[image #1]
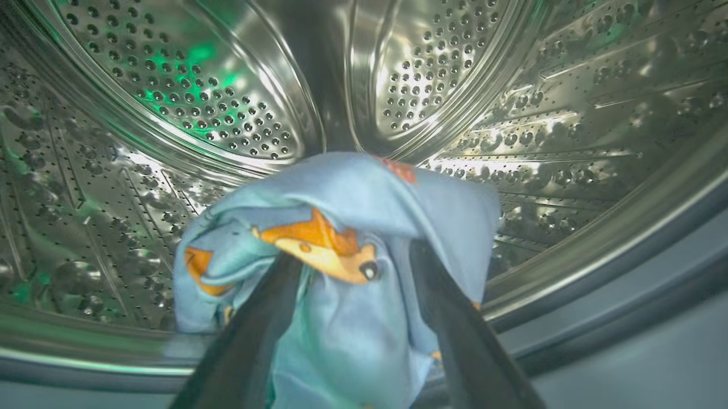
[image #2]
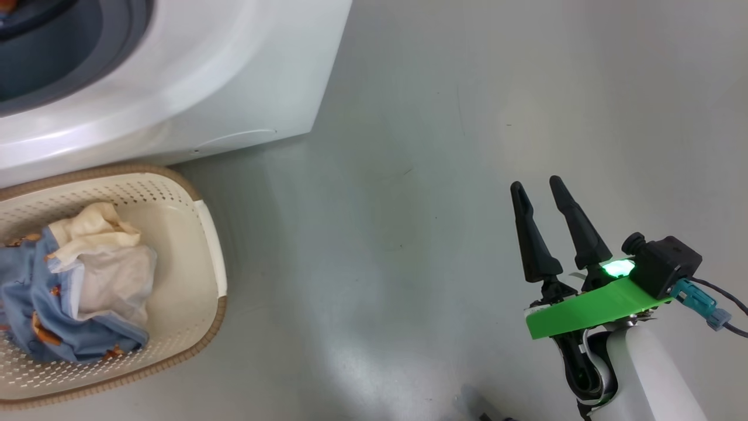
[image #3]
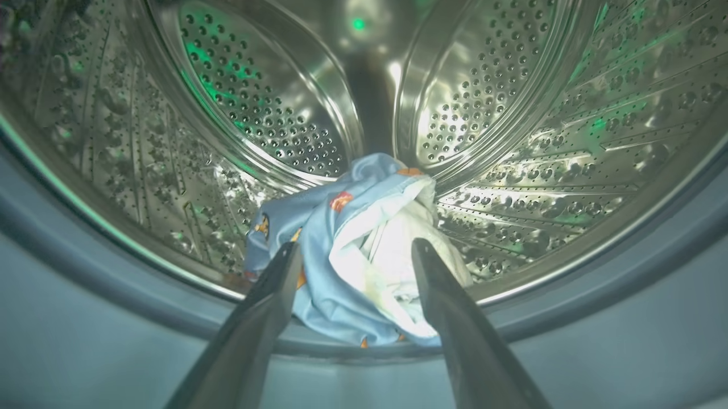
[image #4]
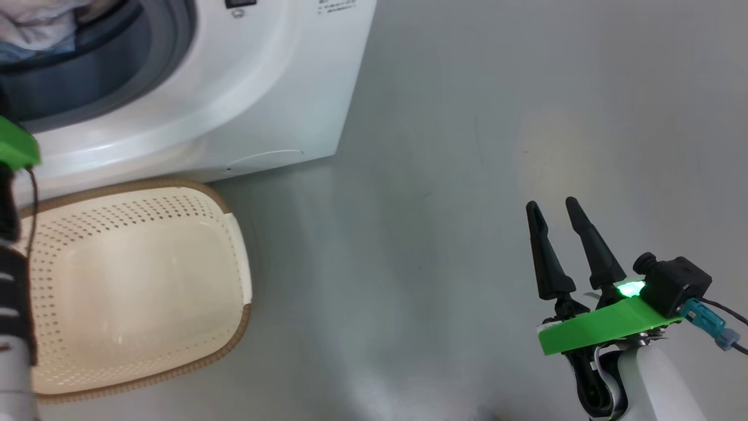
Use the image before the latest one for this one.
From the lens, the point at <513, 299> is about 166 mm away.
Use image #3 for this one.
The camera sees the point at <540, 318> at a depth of 150 mm.
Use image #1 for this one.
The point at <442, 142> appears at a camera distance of 310 mm.
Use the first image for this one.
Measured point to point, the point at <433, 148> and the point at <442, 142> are 11 mm apart.
